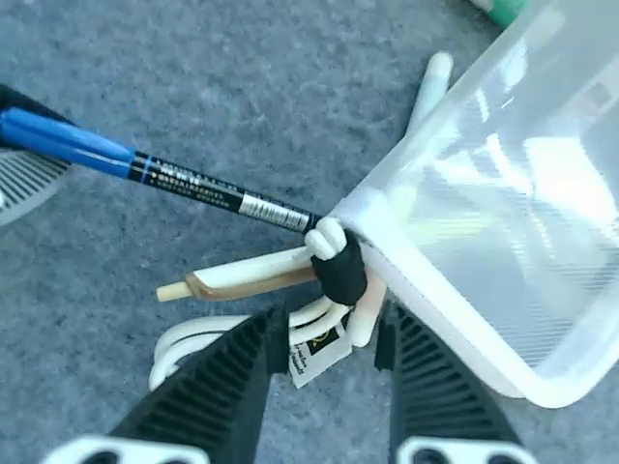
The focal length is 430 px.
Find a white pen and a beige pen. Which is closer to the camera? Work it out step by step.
White pen: at (430, 87), depth ~ 20.1 cm
Beige pen: at (243, 280), depth ~ 15.3 cm
Depths: 15.3 < 20.1
Closer to the camera: beige pen
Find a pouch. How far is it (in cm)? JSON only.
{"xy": [503, 222], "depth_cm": 19.9}
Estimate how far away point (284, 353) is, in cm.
12.1
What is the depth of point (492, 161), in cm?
20.3
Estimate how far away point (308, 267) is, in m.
0.160
